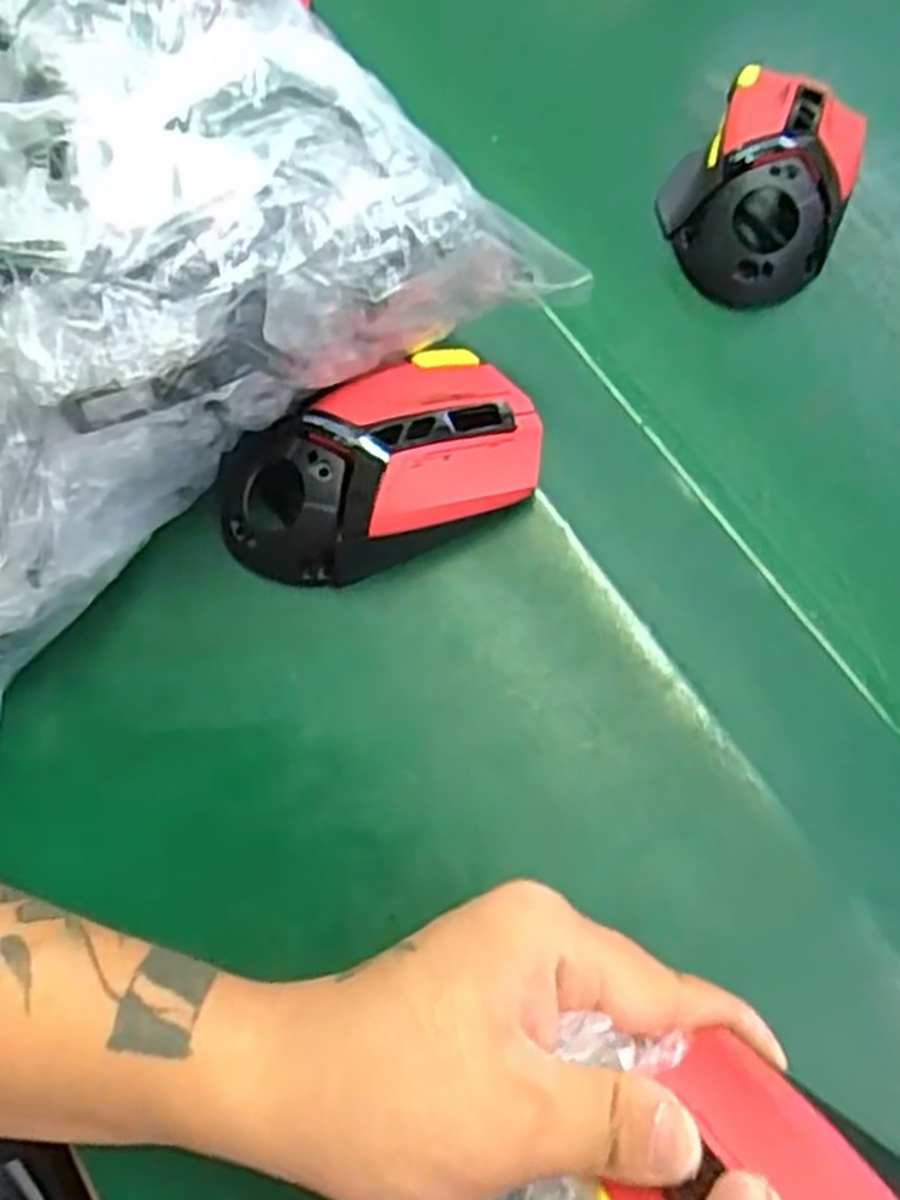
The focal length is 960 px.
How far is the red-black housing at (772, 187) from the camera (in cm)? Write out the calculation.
Endpoints: (832, 93), (698, 292)
Physical size ≈ 10.3 cm
Apparent size = √((832 − 698)² + (292 − 93)²) = 240 px
Distance from the camera = focal length × physical size / apparent size = 960 × 10.3 / 240 = 41.2 cm
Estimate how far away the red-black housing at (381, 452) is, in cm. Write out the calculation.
Endpoints: (225, 545), (528, 396)
Physical size ≈ 12.4 cm
Apparent size = √((528 − 225)² + (545 − 396)²) = 338 px
Distance from the camera = focal length × physical size / apparent size = 960 × 12.4 / 338 = 35.2 cm
